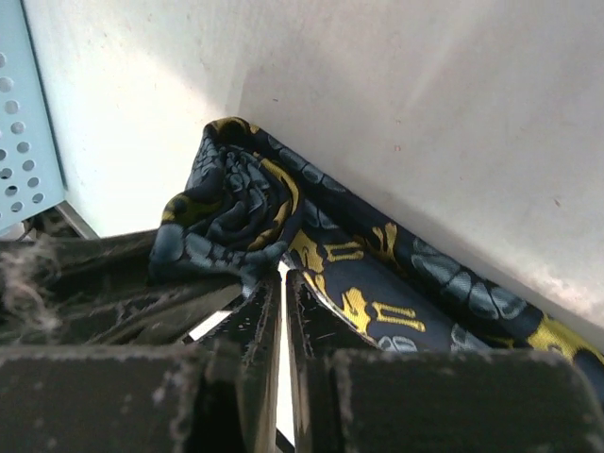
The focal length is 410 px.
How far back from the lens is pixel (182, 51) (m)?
I'd estimate 0.167 metres.

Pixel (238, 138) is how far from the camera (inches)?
Roughly 6.3 inches.

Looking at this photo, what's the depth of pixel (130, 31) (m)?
Roughly 0.182 metres from the viewpoint.

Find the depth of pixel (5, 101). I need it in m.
Its depth is about 0.243 metres.

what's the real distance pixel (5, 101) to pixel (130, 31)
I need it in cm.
12.4 centimetres

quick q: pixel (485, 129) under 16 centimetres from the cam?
Yes

